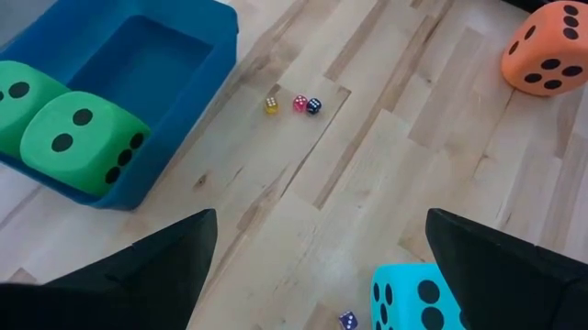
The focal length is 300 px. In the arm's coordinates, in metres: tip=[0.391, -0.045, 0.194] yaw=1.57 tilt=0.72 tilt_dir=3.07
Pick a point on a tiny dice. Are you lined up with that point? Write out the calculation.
Tiny dice: pixel (272, 106)
Where the gripper would land, going straight down: (294, 259)
Offset right in the image ~ -0.027 m
Offset up in the image ~ 0.174 m
Image right, in the arm's axes = (cos(yaw), sin(yaw)) = (cos(1.57), sin(1.57)) = (0.001, 1.000)
Image up, in the arm's axes = (-sin(yaw), cos(yaw)) = (-1.000, 0.001)
Move = offset right * image right + offset up * image up = -0.027 * (0.001, 1.000) + 0.174 * (-1.000, 0.001) = (-0.174, -0.027) m
Goal = tip + move = (0.391, -0.045) + (-0.174, -0.027) = (0.217, -0.072) m
Length of the move = sqrt((-0.174)**2 + (-0.027)**2) = 0.176 m
Lined up (within 0.02 m)? 0.176 >= 0.02, so no
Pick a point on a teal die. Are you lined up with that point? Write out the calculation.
Teal die: pixel (413, 301)
Where the gripper would land, going straight down: (294, 259)
Offset right in the image ~ 0.086 m
Offset up in the image ~ -0.036 m
Image right, in the arm's axes = (cos(yaw), sin(yaw)) = (cos(1.57), sin(1.57)) = (0.001, 1.000)
Image up, in the arm's axes = (-sin(yaw), cos(yaw)) = (-1.000, 0.001)
Move = offset right * image right + offset up * image up = 0.086 * (0.001, 1.000) + (-0.036) * (-1.000, 0.001) = (0.036, 0.086) m
Goal = tip + move = (0.391, -0.045) + (0.036, 0.086) = (0.427, 0.041) m
Length of the move = sqrt(0.036**2 + 0.086**2) = 0.093 m
Lined up (within 0.02 m)? 0.093 >= 0.02, so no
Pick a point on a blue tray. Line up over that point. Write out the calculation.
Blue tray: pixel (141, 51)
Where the gripper would land, going straight down: (294, 259)
Offset right in the image ~ -0.199 m
Offset up in the image ~ 0.257 m
Image right, in the arm's axes = (cos(yaw), sin(yaw)) = (cos(1.57), sin(1.57)) = (0.001, 1.000)
Image up, in the arm's axes = (-sin(yaw), cos(yaw)) = (-1.000, 0.001)
Move = offset right * image right + offset up * image up = -0.199 * (0.001, 1.000) + 0.257 * (-1.000, 0.001) = (-0.257, -0.199) m
Goal = tip + move = (0.391, -0.045) + (-0.257, -0.199) = (0.134, -0.244) m
Length of the move = sqrt((-0.257)**2 + (-0.199)**2) = 0.325 m
Already lined up (within 0.02 m)? 0.325 >= 0.02, so no
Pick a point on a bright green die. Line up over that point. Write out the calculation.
Bright green die: pixel (84, 136)
Where the gripper would land, going straight down: (294, 259)
Offset right in the image ~ -0.184 m
Offset up in the image ~ 0.094 m
Image right, in the arm's axes = (cos(yaw), sin(yaw)) = (cos(1.57), sin(1.57)) = (0.001, 1.000)
Image up, in the arm's axes = (-sin(yaw), cos(yaw)) = (-1.000, 0.001)
Move = offset right * image right + offset up * image up = -0.184 * (0.001, 1.000) + 0.094 * (-1.000, 0.001) = (-0.094, -0.184) m
Goal = tip + move = (0.391, -0.045) + (-0.094, -0.184) = (0.297, -0.229) m
Length of the move = sqrt((-0.094)**2 + (-0.184)**2) = 0.207 m
Already lined up (within 0.02 m)? 0.207 >= 0.02, so no
